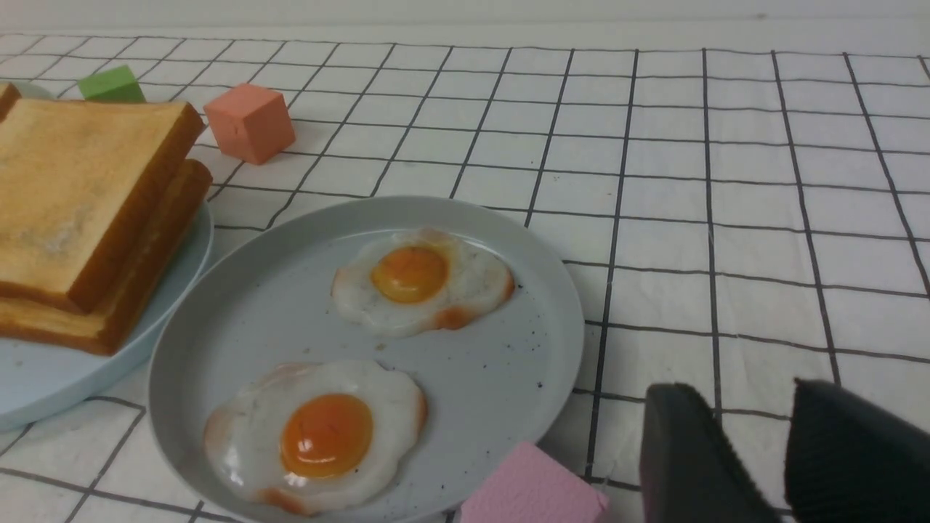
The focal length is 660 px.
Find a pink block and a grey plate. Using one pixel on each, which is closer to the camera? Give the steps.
Pink block: at (530, 489), depth ≈ 21.0 cm
Grey plate: at (508, 349), depth ≈ 29.3 cm
Comparison: 21.0 < 29.3
Closer to the camera: pink block
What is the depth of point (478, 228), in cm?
34.2
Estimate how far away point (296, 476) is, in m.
0.250
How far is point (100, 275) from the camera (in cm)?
29.7
